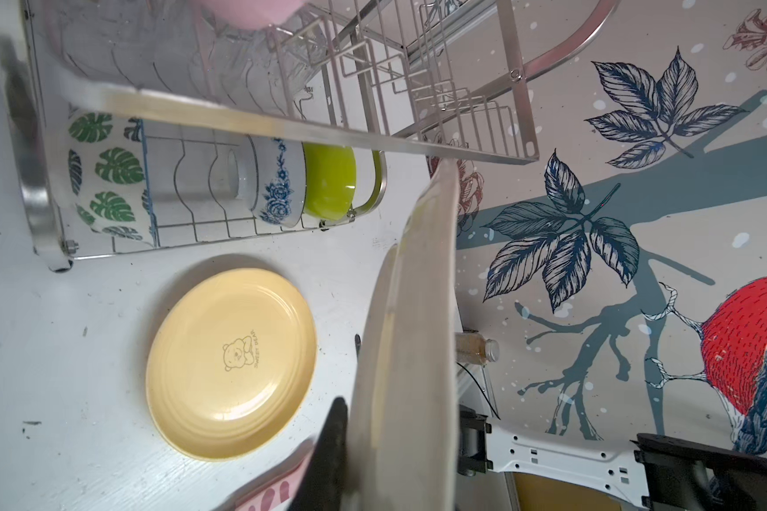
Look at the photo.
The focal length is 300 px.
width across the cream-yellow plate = 19.6 cm
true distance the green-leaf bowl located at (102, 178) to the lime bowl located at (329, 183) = 20.0 cm
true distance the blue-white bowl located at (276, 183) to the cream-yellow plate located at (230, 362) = 21.8 cm
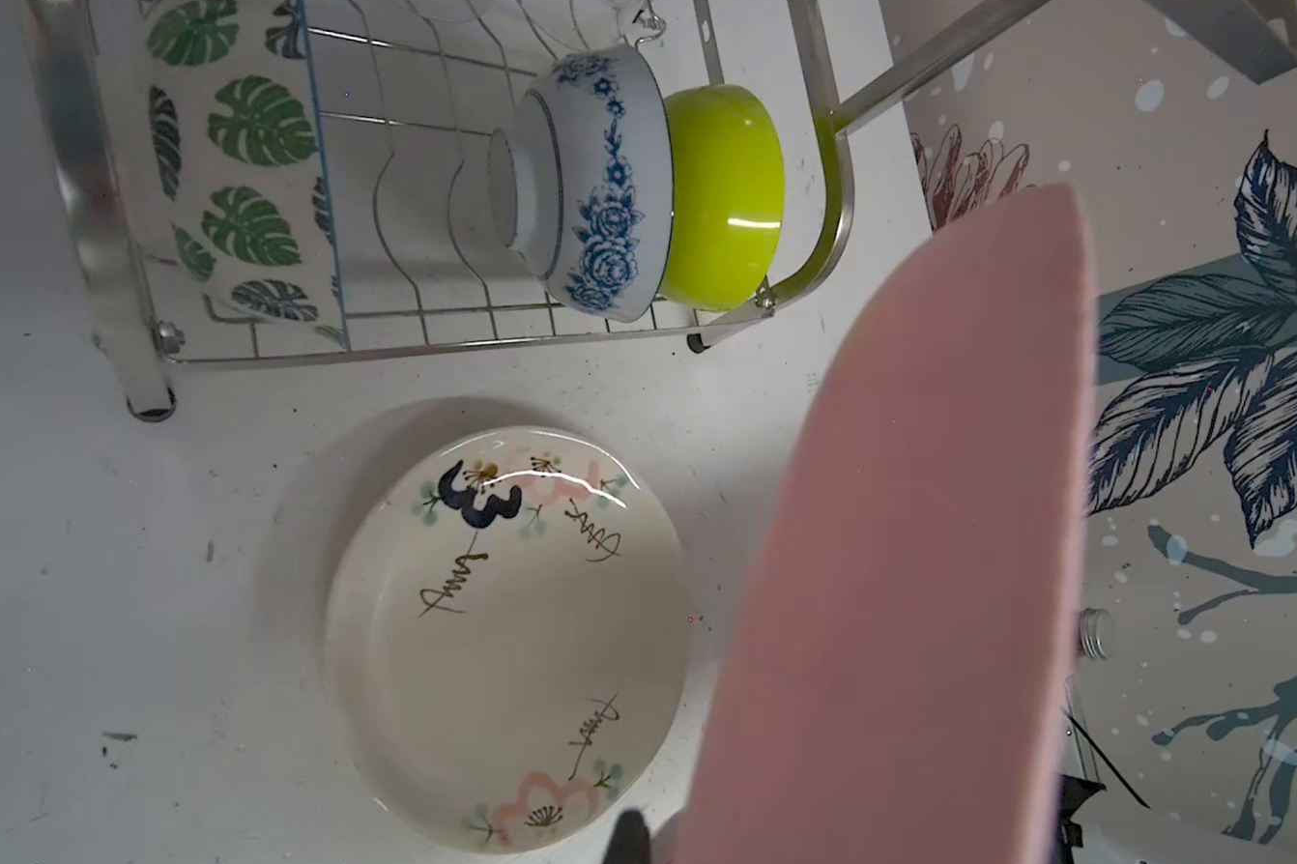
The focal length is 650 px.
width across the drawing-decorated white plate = 19.6 cm
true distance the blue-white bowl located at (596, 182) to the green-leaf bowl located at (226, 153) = 12.6 cm
